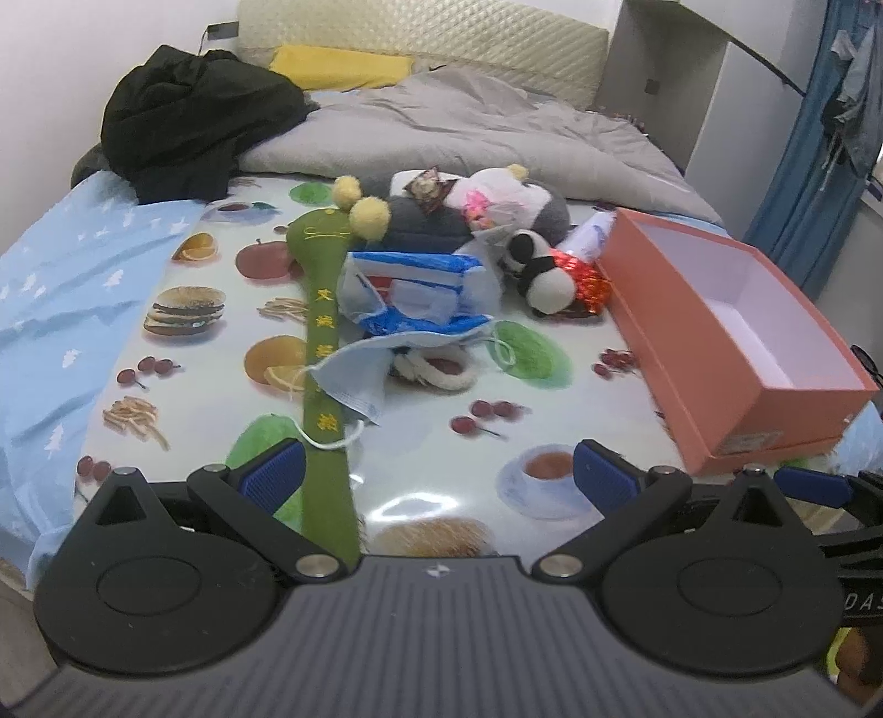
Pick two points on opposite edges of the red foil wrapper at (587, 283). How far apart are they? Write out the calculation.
Actual size ~ 9.3 cm
Edges: (559, 250), (605, 304)
Apparent size = sqrt((605 - 559)**2 + (304 - 250)**2) = 71 px
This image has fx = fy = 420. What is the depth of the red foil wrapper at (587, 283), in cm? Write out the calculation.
Depth = focal length * actual size / apparent size = 420 * 9.3 / 71 = 55.0 cm
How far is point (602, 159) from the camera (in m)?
0.799
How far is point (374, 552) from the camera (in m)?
0.260
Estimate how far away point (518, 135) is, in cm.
81.1
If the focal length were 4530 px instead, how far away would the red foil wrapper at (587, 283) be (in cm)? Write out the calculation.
Depth = focal length * actual size / apparent size = 4530 * 9.3 / 71 = 593.4 cm
